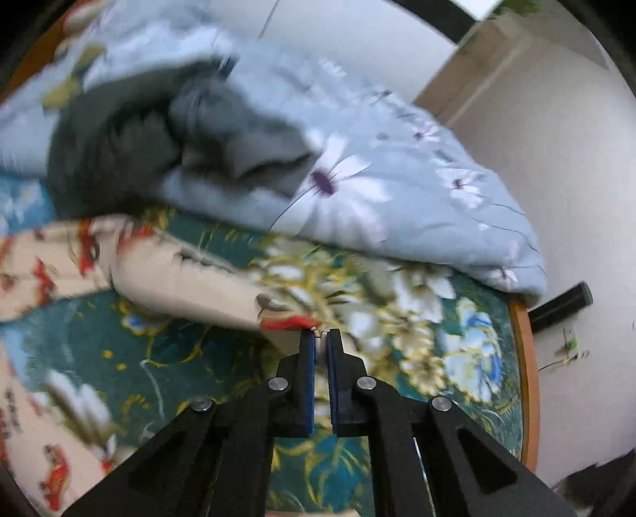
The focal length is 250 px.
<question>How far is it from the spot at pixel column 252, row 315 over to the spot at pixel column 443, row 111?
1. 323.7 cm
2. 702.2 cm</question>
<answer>1.</answer>
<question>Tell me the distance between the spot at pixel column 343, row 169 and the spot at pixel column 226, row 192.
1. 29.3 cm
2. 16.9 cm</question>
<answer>2.</answer>
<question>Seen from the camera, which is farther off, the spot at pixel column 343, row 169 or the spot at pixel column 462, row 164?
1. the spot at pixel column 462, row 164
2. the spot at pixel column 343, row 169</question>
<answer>1.</answer>
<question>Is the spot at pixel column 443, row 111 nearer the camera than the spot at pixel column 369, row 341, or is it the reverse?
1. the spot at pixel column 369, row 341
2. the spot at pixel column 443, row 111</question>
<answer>1.</answer>
